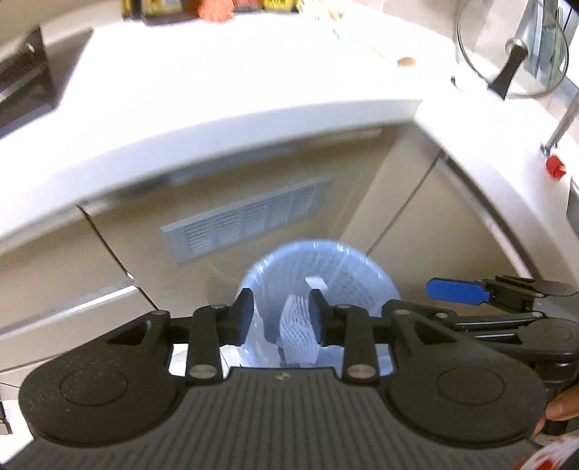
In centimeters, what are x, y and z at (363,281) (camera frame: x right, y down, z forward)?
(13.5, 8.7, 42.5)

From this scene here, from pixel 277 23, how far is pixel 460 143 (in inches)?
13.98

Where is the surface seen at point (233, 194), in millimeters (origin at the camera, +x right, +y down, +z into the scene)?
(-52, -37, 286)

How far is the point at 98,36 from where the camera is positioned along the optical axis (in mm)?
306

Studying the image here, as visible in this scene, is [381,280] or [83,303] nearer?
[83,303]

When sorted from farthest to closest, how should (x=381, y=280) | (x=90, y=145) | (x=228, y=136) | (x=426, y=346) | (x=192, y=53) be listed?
1. (x=381, y=280)
2. (x=192, y=53)
3. (x=228, y=136)
4. (x=90, y=145)
5. (x=426, y=346)

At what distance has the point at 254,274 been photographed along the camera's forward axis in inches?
14.54

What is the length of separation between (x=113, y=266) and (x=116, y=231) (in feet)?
0.207

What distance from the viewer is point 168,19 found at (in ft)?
1.029

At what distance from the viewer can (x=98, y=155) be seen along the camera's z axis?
14.4cm

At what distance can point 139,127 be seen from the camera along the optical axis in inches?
6.28

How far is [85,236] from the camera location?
0.696 ft

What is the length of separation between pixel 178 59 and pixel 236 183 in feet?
0.516

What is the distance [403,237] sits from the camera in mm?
408

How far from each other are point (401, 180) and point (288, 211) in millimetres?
178

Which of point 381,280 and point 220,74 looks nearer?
point 220,74

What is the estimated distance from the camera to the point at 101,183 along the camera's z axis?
0.162 meters

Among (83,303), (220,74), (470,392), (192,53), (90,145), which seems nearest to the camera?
(470,392)

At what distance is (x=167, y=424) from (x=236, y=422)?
0.048 ft

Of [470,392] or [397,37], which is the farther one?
[397,37]

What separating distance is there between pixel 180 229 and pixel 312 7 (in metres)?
0.401

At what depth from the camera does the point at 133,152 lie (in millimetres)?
160

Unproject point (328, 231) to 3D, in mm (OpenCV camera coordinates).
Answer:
(88, 5, 507)
